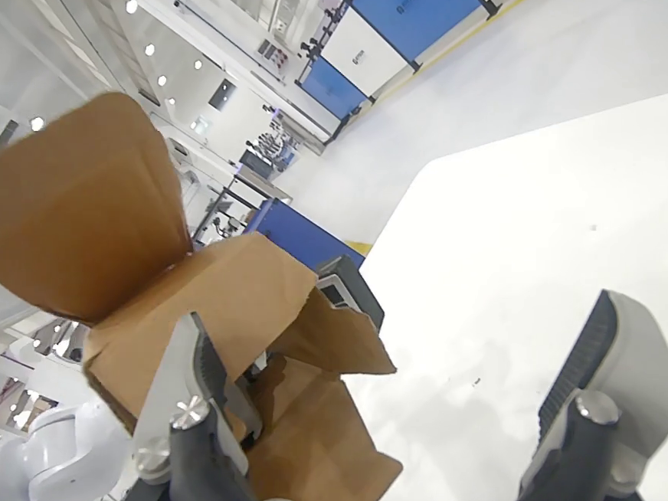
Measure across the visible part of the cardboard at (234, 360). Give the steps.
Real size ≈ 18.8 cm
Endpoints: (5, 148), (381, 495)
Size in pixels = √((381 − 5)² + (495 − 148)²) = 512 px
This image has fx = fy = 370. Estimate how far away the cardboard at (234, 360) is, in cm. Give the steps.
Depth = focal length × real size / size in pixels = 370 × 18.8 / 512 = 13.6 cm
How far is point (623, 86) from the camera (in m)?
1.437
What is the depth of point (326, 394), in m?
0.180
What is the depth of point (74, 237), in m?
0.134
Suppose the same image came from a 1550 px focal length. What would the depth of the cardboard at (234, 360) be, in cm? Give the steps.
Depth = focal length × real size / size in pixels = 1550 × 18.8 / 512 = 56.9 cm
